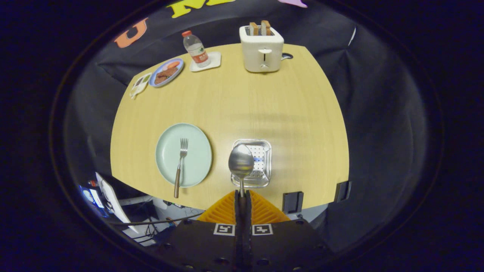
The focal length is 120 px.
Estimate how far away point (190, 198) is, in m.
0.29
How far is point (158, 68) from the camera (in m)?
0.40
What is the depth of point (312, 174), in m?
0.29
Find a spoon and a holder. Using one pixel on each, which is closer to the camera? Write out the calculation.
Spoon: at (241, 163), depth ≈ 16.4 cm
Holder: at (261, 160), depth ≈ 30.8 cm
Comparison: 16.4 < 30.8
Closer: spoon
